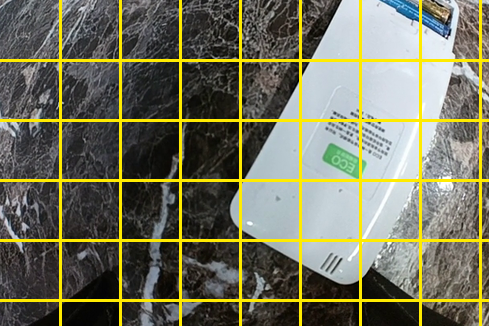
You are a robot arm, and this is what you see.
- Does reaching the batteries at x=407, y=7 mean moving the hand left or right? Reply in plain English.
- With the gripper as reference, the batteries at x=407, y=7 sit to the right.
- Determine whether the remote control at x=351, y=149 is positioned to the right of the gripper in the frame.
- Yes
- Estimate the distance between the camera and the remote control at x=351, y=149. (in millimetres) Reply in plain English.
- The estimated depth of the remote control at x=351, y=149 from the camera is 87 mm.
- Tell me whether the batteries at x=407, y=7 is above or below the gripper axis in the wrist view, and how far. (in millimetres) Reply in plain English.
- In the gripper's frame, the batteries at x=407, y=7 sits relative to its pointing line, up or down, at 102 mm up.
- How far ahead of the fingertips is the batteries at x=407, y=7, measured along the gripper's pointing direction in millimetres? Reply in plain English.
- The forward distance from the fingertips along the gripper's pointing direction to the batteries at x=407, y=7 is 45 mm.
